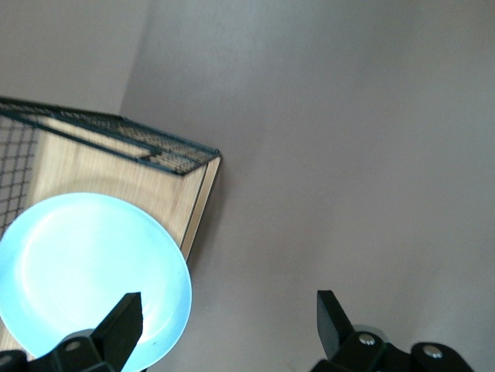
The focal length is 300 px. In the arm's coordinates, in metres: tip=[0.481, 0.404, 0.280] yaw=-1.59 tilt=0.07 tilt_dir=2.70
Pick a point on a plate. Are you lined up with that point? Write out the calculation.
Plate: pixel (80, 249)
Going straight down, the gripper lands at: (245, 192)
Error right in the image ≈ -0.155 m
Error up in the image ≈ -0.021 m
Image right, in the arm's axes = (cos(yaw), sin(yaw)) = (cos(-1.59), sin(-1.59)) = (-0.019, -1.000)
Image up, in the arm's axes = (-sin(yaw), cos(yaw)) = (1.000, -0.019)
Move = error right × image right + error up × image up = -0.155 × (-0.019, -1.000) + (-0.021) × (1.000, -0.019) = (-0.018, 0.155) m
Target = tip + move = (0.481, 0.404) + (-0.018, 0.155) = (0.463, 0.559) m
Length of the move = √((-0.018)² + 0.155²) = 0.156 m
Lined up (within 0.02 m)? 0.156 ≥ 0.02, so no
